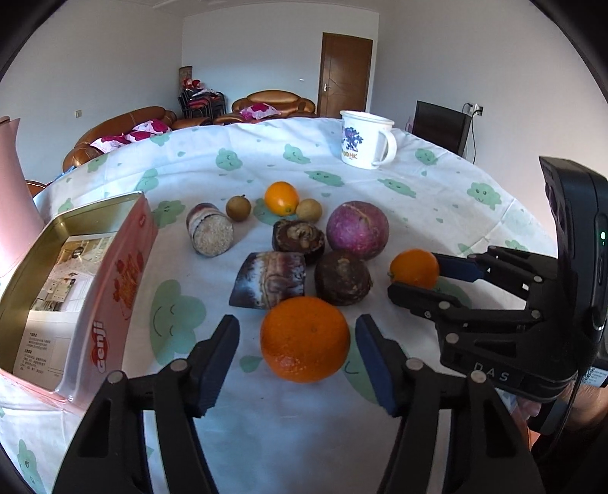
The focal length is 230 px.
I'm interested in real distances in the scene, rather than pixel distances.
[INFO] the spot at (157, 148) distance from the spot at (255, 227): 10.9in
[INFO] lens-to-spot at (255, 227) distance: 8.8in
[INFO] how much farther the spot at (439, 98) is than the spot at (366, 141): 43.0in
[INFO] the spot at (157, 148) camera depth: 12.5in
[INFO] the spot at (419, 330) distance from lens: 5.6in
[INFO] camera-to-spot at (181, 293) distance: 6.1in
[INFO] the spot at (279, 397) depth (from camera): 4.3in
